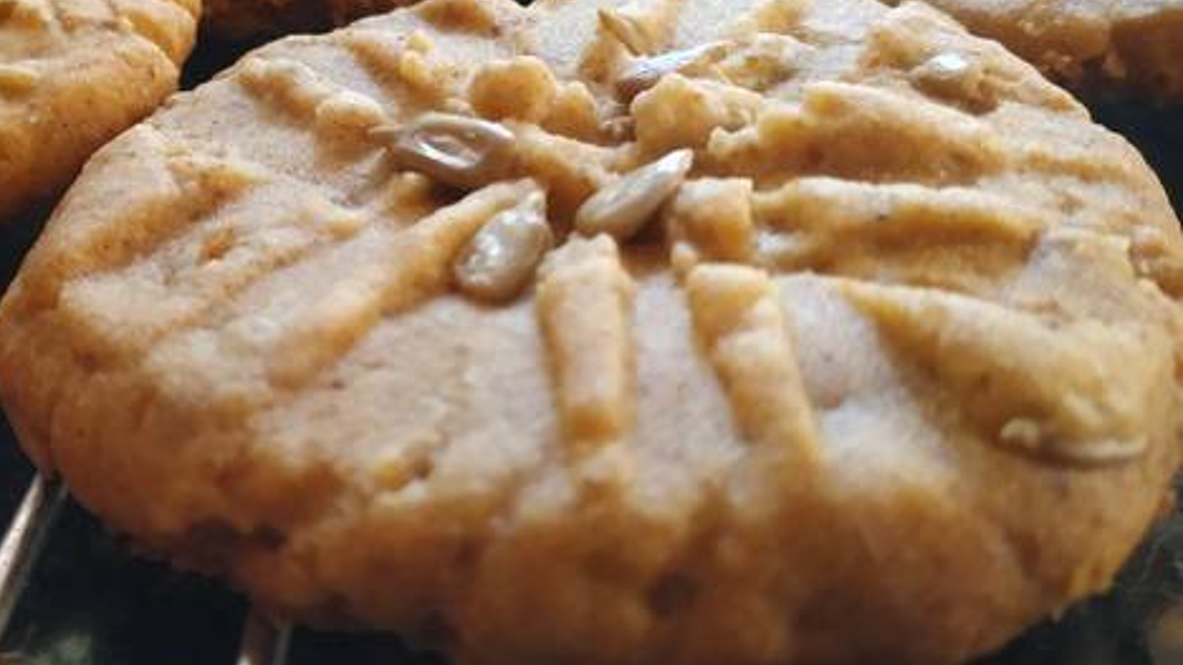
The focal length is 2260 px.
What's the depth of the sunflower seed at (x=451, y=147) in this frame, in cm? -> That's 15.8 cm.
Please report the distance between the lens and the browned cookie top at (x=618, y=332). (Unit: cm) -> 13.9 cm, roughly.
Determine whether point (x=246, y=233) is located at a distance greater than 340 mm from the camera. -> no
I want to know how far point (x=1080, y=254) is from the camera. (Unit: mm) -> Roughly 144 mm.
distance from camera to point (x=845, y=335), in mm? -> 139 mm or so.
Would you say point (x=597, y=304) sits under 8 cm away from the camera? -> no
